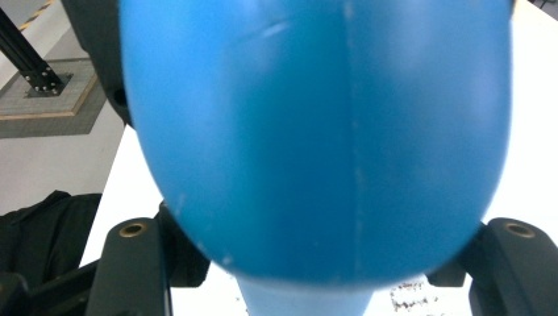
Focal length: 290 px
Let me know the depth of pixel column 407, row 212. Give it in cm. 5.2 centimetres.
Need the camera-distance difference: pixel column 453, row 298 minus pixel column 346, row 173. Give it in cm. 13.9 centimetres.
I need to know which of pixel column 549, row 121 and pixel column 26, row 74 is farther from the camera. Pixel column 26, row 74.
What's the depth to pixel column 92, row 98? Give it in cm. 137.6 centimetres.
Distance of pixel column 295, row 103 from the lens? Give it in cm. 4.4 centimetres.
